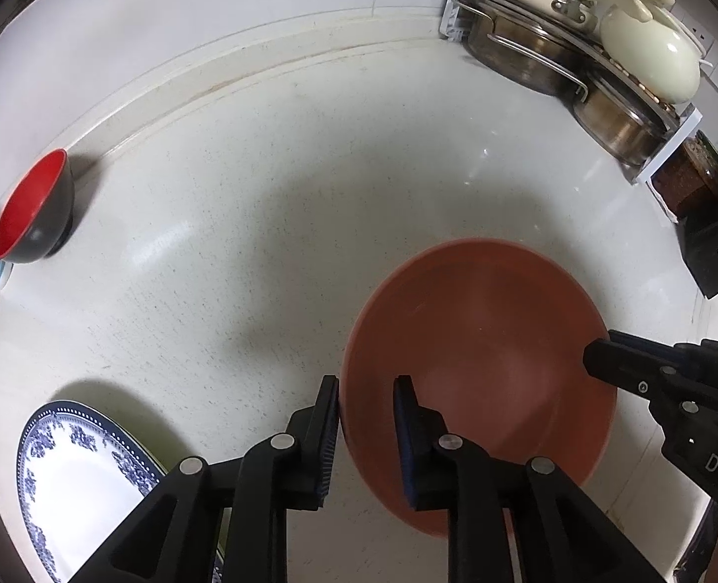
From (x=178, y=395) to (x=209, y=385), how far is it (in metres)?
0.02

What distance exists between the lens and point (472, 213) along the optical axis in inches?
8.06

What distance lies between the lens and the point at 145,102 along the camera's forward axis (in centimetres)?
21.3

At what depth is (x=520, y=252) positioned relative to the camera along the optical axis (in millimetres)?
116

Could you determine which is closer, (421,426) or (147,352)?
(421,426)

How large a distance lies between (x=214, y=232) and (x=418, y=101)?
22.9 centimetres

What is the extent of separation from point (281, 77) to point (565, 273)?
329mm

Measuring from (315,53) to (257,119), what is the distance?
0.15m

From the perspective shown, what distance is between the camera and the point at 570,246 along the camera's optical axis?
203 mm

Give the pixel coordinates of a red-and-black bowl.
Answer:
(29, 209)

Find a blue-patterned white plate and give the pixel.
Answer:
[78,472]

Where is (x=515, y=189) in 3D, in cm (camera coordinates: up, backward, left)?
(8.6, -22.0, -12.9)

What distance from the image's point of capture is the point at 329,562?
0.11 meters

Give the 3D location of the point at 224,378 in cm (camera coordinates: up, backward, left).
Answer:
(-4.7, -15.1, 7.4)

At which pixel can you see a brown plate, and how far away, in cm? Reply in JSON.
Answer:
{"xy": [475, 357], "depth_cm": 13.6}

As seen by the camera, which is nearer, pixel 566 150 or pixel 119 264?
pixel 119 264

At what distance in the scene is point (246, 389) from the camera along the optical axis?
0.492 feet

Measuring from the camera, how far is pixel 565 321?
0.12m

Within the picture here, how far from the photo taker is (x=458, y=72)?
0.30 m

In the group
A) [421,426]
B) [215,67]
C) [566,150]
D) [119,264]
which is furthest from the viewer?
[566,150]
